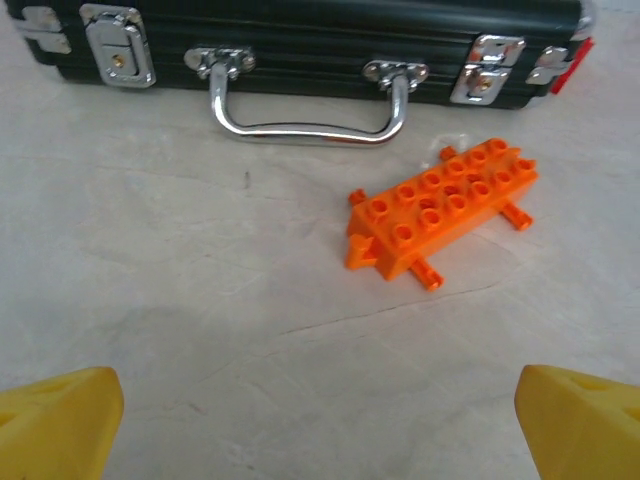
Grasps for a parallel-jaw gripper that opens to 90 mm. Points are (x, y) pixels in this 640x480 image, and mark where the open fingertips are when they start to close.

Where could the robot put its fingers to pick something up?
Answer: [[406, 172], [483, 248]]

